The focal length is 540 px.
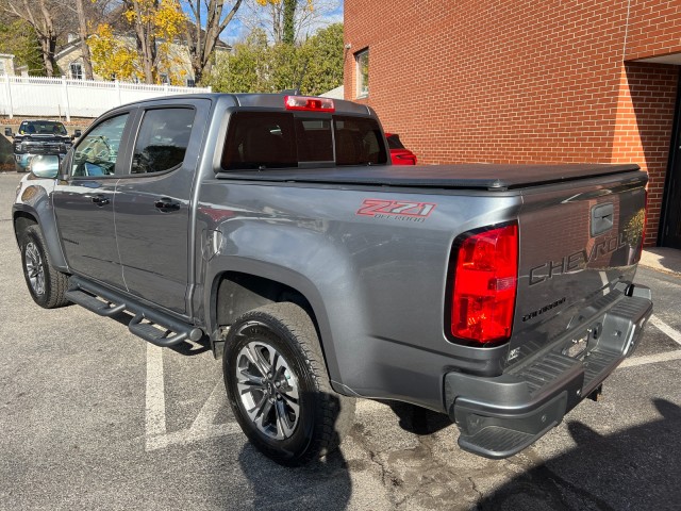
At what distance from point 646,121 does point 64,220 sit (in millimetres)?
7411

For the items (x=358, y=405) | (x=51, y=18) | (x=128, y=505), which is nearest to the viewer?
(x=128, y=505)

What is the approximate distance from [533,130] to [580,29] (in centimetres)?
165

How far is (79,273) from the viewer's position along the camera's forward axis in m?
4.60

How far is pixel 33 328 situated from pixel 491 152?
8.02 metres

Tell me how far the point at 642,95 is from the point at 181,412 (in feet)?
23.8

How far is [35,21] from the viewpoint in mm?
31750

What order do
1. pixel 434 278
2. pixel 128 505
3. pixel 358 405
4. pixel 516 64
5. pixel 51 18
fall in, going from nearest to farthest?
pixel 434 278
pixel 128 505
pixel 358 405
pixel 516 64
pixel 51 18

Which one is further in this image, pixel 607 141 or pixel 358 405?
pixel 607 141

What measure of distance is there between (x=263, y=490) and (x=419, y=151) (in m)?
10.9

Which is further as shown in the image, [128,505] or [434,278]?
[128,505]

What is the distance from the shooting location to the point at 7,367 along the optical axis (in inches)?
161

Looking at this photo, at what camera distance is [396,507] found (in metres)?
2.55

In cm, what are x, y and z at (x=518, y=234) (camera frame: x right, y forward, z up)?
(68, 205, 8)

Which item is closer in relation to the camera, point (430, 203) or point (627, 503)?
point (430, 203)

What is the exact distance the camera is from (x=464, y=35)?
34.8 ft

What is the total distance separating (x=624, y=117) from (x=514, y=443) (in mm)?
6790

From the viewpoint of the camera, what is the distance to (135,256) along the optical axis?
3.72 meters

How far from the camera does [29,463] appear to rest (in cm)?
291

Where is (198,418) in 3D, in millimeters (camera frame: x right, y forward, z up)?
(-884, 3371, -1016)

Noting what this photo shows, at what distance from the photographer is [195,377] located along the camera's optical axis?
3945mm

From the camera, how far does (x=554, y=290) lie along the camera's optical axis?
7.78 ft

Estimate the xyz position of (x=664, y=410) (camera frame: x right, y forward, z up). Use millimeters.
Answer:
(2080, 3479, -994)
